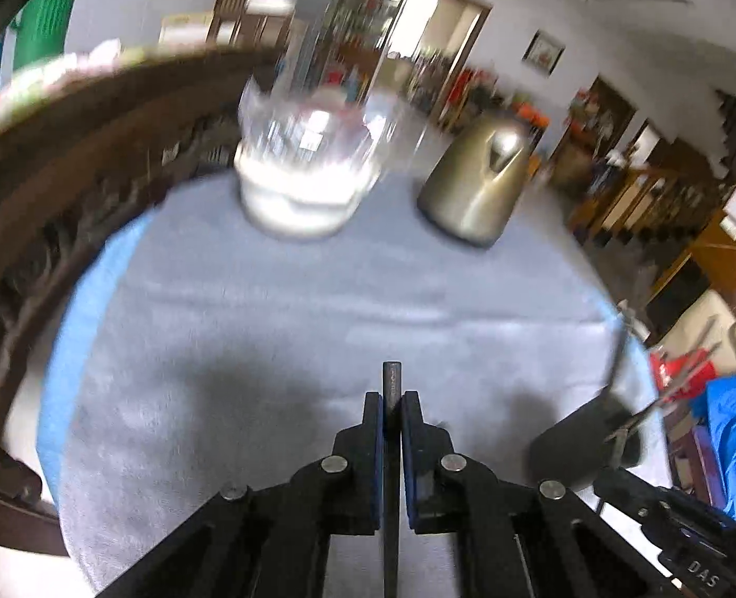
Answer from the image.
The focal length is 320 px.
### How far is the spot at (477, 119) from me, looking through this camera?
Approximately 41.2 cm.

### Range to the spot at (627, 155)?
About 204.8 cm from the camera.

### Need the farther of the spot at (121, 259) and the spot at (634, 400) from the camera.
The spot at (634, 400), by depth.

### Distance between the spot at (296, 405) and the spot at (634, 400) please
I'd say 50.5 cm.

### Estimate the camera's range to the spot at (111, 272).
25.9 cm, roughly.

